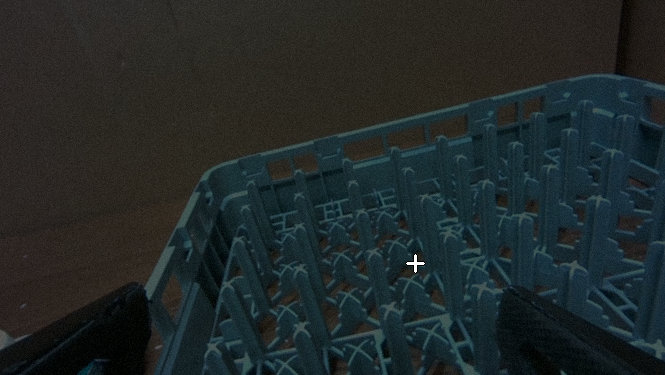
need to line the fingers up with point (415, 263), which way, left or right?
Right
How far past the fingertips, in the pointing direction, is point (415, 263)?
Around 20.5 cm
